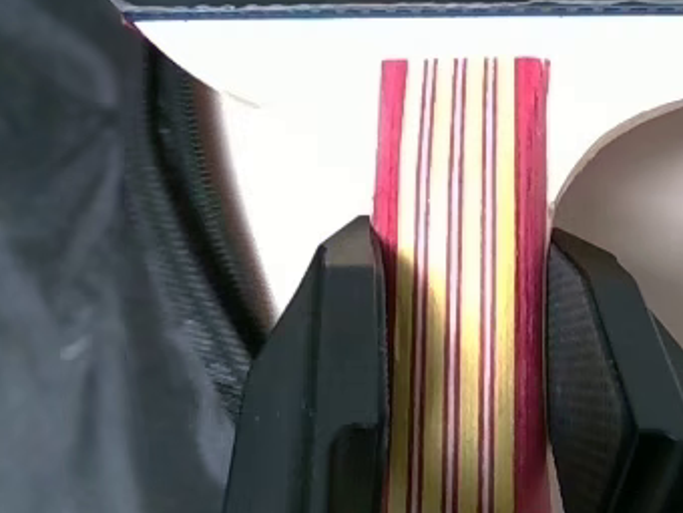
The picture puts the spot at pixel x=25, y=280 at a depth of 20 cm.
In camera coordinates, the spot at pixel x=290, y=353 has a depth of 10 cm.
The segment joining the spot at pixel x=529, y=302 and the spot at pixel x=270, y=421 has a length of 5 cm.
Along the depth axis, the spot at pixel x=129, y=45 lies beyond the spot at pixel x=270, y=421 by 12 cm.
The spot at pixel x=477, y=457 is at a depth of 12 cm.
